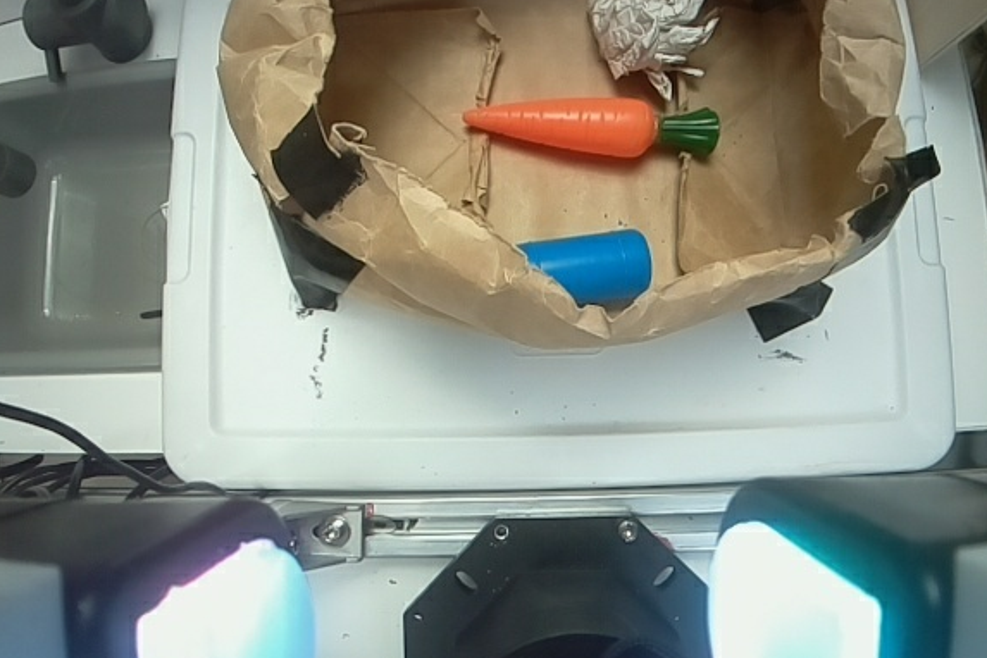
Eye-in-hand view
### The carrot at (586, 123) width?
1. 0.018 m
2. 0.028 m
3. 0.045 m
2.

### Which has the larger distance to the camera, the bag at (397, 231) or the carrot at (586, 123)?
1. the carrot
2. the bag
1.

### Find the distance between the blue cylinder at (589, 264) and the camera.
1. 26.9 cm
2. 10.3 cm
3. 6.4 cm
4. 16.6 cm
1.

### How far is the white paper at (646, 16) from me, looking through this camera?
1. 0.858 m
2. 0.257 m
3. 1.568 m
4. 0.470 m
2.

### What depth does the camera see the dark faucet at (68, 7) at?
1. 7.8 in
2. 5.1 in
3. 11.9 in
3.

